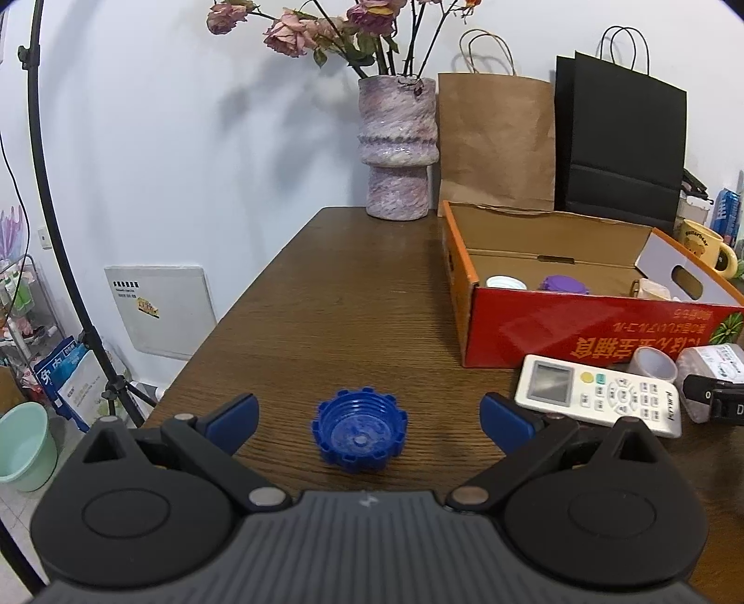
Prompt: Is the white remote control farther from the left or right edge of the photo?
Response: left

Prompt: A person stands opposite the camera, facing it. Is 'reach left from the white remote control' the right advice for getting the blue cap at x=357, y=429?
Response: no

